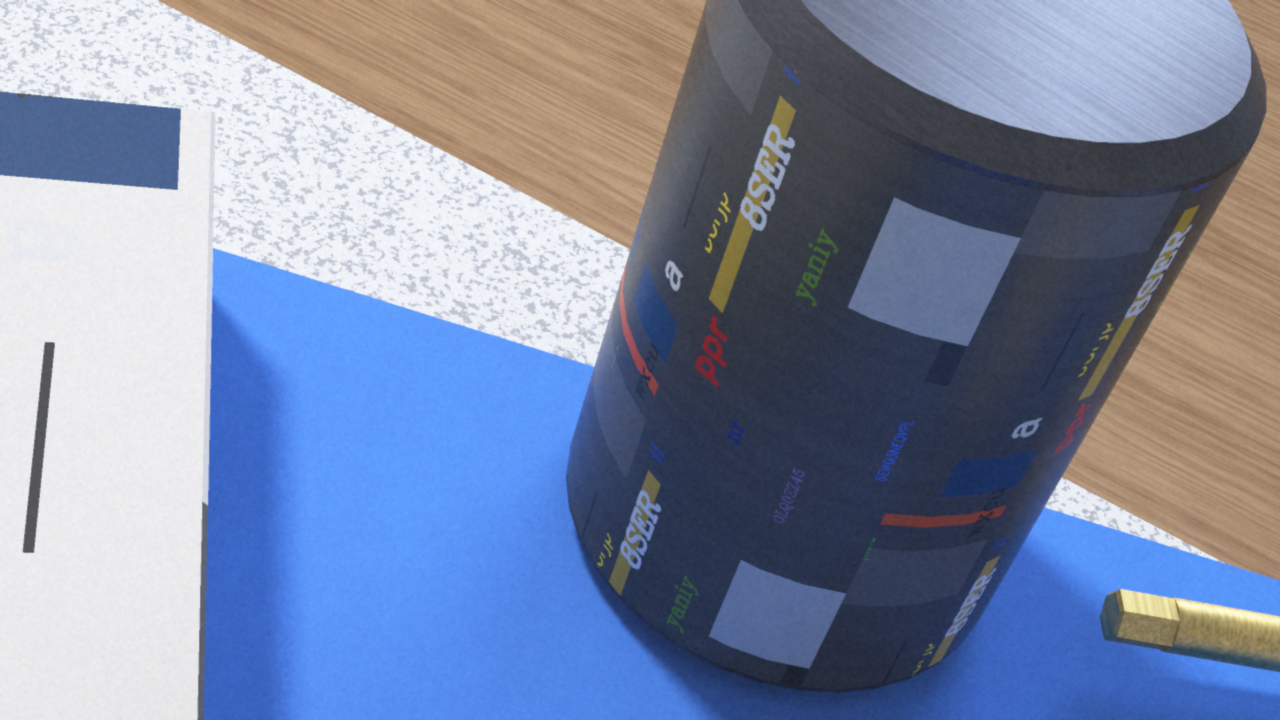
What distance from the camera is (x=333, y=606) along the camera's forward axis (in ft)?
0.941

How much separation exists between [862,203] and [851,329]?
1.9cm

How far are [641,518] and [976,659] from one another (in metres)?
0.066

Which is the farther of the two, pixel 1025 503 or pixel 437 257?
pixel 437 257

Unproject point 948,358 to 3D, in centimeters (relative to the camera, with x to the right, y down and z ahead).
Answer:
(3.9, 0.0, 24.2)

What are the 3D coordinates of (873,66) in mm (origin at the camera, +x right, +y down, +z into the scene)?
(28, -35, 224)

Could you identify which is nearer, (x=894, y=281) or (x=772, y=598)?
(x=894, y=281)

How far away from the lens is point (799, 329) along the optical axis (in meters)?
0.246

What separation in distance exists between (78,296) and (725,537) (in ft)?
0.322

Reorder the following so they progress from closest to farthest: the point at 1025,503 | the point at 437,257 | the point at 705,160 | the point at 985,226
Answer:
the point at 985,226, the point at 705,160, the point at 1025,503, the point at 437,257

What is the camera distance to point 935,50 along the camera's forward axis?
23.0 cm

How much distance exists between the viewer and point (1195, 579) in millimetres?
335

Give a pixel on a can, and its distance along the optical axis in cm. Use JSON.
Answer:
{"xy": [888, 309], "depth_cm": 23.8}

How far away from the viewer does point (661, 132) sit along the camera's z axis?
1603 mm

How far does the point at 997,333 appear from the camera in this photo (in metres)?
0.239

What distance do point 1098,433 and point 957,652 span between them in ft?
3.897

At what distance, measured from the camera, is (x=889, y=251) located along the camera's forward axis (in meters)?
0.233

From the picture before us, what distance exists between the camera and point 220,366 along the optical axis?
31.6cm
